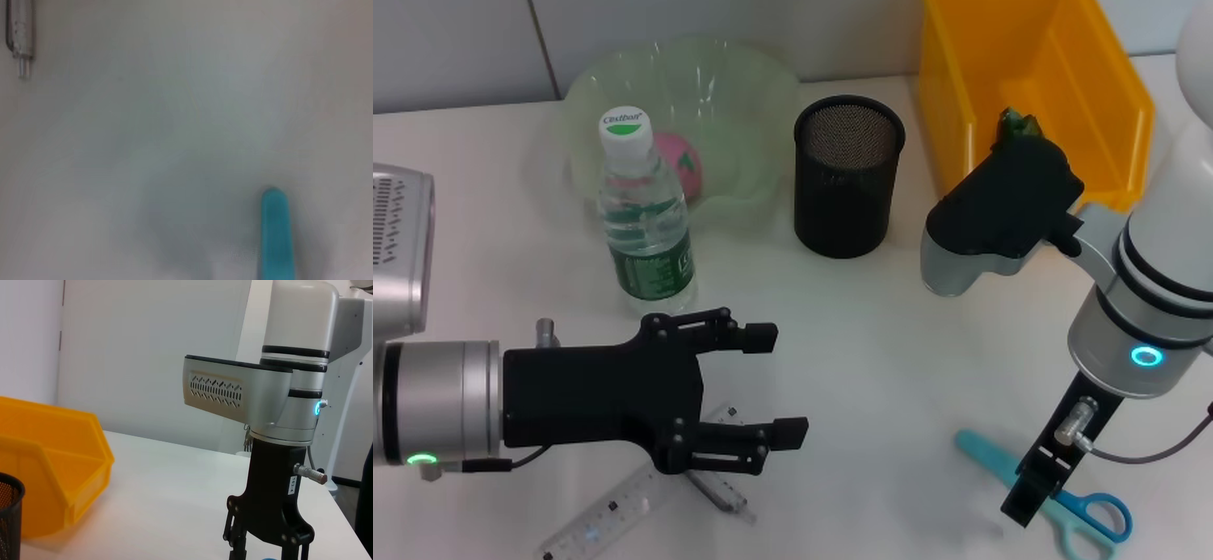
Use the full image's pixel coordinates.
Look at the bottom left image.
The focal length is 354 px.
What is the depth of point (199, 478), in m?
0.63
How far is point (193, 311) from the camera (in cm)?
76.6
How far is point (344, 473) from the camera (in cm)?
275.0
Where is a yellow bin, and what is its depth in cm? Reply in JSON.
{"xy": [52, 472], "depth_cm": 35.8}
